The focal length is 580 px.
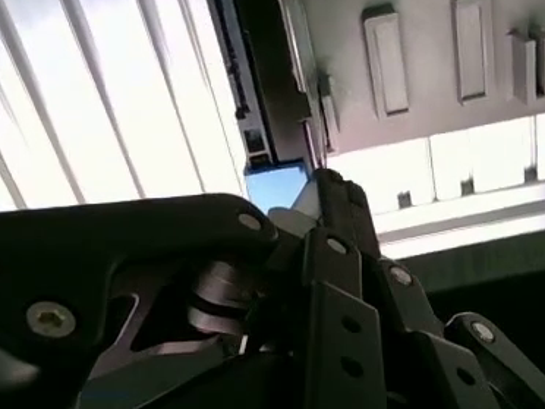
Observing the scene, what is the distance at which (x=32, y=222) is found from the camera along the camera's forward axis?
8.8 cm

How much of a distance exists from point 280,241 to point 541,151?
280 mm

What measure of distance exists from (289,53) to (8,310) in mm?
127

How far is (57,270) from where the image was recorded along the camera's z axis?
3.25 inches

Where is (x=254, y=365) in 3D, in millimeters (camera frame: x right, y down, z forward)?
(-3, 24, 86)

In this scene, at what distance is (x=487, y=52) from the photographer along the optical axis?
1.026 feet

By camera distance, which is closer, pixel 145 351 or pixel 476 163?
pixel 145 351

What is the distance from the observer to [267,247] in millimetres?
114

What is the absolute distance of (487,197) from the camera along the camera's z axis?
36.4 centimetres

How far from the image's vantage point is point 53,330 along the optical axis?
7.4cm

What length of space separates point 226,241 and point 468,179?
0.286 metres

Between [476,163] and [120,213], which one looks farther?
[476,163]

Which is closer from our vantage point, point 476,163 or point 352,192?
point 352,192

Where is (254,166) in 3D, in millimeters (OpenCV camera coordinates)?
(-6, -12, 193)

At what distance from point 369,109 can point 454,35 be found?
0.059 m

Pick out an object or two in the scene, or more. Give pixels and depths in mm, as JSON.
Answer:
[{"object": "disk", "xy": [264, 46], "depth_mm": 178}]

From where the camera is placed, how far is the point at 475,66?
31.6 cm

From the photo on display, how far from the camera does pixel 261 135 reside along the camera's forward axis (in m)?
0.190
